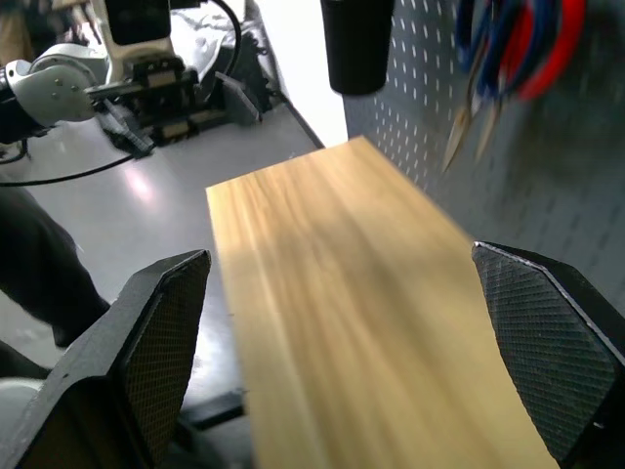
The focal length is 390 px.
(1) Camera-to-spot at column 429, row 415 range?
Solution: Roughly 29.9 cm.
(2) Is the spot at column 417, row 77 less than 20 cm away from where the picture was taken?
Solution: No.
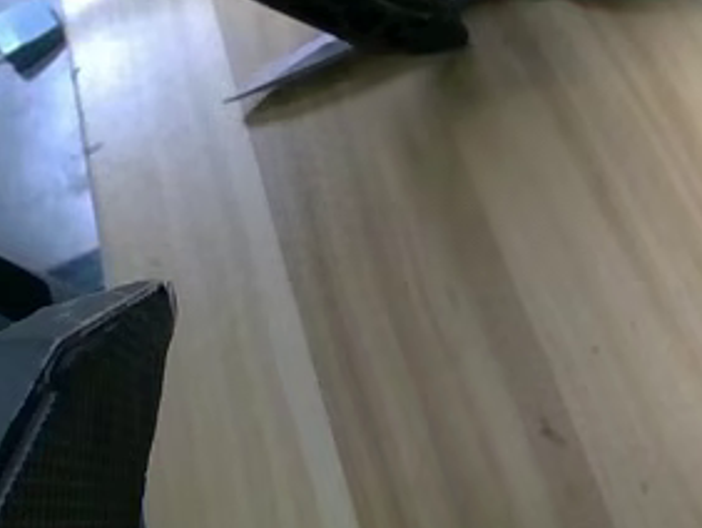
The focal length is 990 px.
(3) Camera-to-spot at column 18, row 511 range?
Solution: Roughly 6.7 cm.
(4) Is the spot at column 568, row 227 less than 15 cm away from where the picture was taken?
Solution: No.
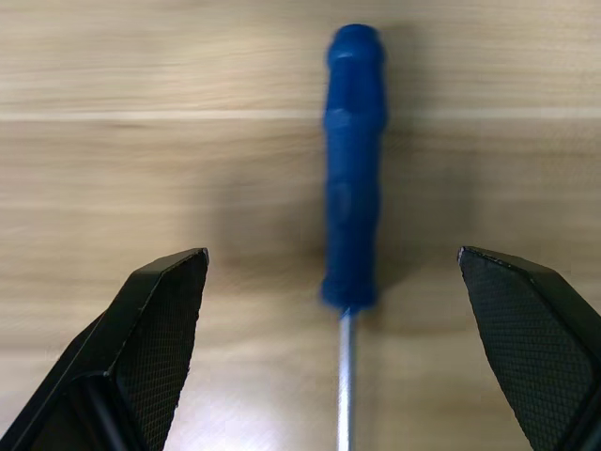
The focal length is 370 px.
(5) Camera-to-spot at column 469, row 64 range?
Solution: Roughly 12.3 cm.
(6) Is the spot at column 346, row 341 less than 20 cm away from where the picture was taken?
Solution: Yes.
